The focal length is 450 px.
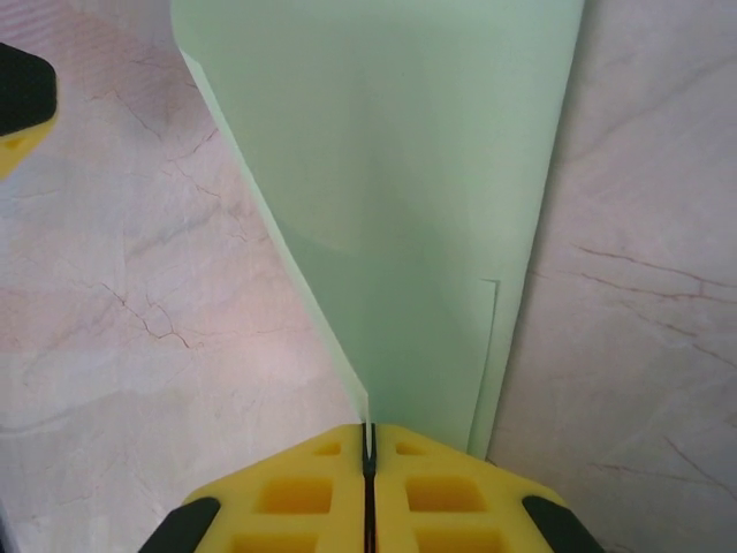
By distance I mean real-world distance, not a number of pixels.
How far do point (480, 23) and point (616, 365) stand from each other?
0.227 ft

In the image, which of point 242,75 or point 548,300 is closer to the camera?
point 548,300

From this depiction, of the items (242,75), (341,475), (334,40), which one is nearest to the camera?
(341,475)

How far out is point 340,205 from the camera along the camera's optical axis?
0.369 ft

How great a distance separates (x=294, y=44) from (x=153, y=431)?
5.37 inches

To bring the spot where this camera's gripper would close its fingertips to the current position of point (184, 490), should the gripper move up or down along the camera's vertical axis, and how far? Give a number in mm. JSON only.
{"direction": "down", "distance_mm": 33}

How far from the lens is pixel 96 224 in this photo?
0.21 m

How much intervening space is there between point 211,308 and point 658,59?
0.417 ft

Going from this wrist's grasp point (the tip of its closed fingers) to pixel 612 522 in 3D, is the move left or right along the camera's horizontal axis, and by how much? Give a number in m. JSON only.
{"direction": "right", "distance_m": 0.038}

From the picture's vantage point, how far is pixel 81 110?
0.23m

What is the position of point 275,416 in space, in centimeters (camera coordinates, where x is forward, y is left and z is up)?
(12.0, 2.3, -3.7)

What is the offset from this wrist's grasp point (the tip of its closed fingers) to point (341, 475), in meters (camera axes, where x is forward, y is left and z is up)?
(-0.024, 0.005, 0.005)

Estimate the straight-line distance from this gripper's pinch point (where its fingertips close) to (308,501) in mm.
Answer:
24

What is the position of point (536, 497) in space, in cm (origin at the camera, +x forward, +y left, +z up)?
(6.2, -2.4, -3.0)

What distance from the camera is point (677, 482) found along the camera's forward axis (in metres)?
0.07

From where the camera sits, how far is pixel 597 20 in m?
0.08

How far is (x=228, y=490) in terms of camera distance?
0.07 m

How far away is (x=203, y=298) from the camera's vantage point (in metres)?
0.15

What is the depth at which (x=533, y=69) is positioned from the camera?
83 mm

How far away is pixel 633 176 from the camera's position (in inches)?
2.88

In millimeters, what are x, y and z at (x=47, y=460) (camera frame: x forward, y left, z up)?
(217, 153, -88)

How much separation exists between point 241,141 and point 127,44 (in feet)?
0.37

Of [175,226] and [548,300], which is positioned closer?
[548,300]

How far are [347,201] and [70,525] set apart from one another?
195 mm

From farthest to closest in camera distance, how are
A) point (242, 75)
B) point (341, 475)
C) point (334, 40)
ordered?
point (242, 75) → point (334, 40) → point (341, 475)

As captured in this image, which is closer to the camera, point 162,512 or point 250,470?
point 250,470

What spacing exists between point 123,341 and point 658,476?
178 millimetres
